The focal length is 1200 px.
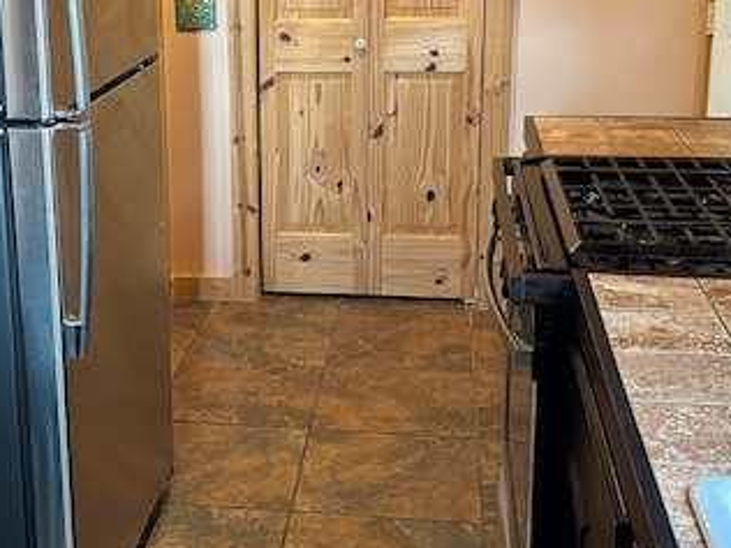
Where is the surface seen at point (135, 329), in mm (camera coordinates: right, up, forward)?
(-495, -120, 2566)

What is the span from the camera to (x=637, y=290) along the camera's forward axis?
5.56 ft

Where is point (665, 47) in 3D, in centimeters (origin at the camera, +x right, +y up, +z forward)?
(97, 75, 403)

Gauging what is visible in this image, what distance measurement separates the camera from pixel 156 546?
279 cm

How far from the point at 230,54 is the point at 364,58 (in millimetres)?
463

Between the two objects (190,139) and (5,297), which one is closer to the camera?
(5,297)

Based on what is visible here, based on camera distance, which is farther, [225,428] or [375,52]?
[375,52]

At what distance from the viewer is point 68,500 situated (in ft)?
7.23

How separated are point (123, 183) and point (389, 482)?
115 centimetres

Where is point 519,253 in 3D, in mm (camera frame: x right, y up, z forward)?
(242, 35, 1955)

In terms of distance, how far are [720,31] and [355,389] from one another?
1.59 meters

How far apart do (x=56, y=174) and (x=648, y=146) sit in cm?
125

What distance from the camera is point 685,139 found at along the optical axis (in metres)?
2.63

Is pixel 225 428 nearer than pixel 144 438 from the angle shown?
No

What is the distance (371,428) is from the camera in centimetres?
341

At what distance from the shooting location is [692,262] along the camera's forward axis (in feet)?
5.93

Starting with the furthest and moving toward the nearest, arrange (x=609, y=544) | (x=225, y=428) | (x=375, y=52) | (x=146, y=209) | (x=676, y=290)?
(x=375, y=52) → (x=225, y=428) → (x=146, y=209) → (x=676, y=290) → (x=609, y=544)

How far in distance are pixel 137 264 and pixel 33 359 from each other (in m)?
0.48

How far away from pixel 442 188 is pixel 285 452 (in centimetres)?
136

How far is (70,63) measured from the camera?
2014 millimetres

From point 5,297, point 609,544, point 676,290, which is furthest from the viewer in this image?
point 5,297

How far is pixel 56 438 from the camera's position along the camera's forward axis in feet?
7.10

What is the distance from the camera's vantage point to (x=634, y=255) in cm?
182
